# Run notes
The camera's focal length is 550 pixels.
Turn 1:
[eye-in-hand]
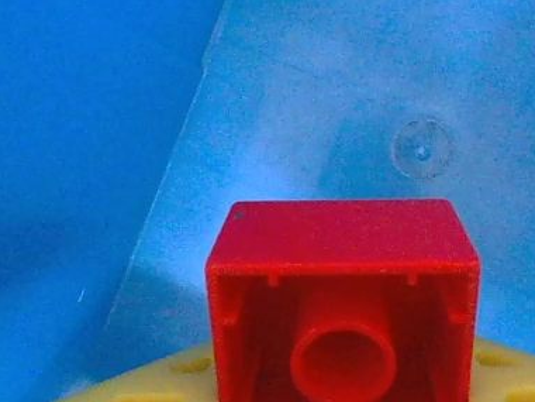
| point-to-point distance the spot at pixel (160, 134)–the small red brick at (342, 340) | 0.089 meters |
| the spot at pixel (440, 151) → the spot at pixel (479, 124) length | 0.013 meters |
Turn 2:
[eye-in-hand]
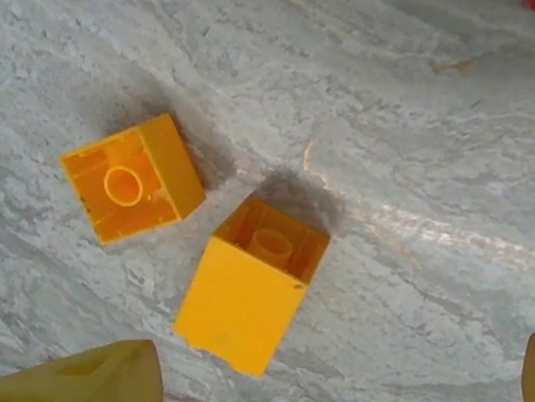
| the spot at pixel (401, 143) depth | 0.166 meters |
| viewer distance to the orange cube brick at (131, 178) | 0.178 meters |
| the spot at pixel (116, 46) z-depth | 0.184 meters |
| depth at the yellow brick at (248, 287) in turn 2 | 0.164 meters |
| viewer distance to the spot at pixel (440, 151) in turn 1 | 0.143 meters |
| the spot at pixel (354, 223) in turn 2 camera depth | 0.181 meters |
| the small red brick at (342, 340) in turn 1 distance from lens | 0.068 meters |
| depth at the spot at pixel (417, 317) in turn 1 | 0.069 meters |
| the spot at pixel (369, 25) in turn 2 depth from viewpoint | 0.156 meters |
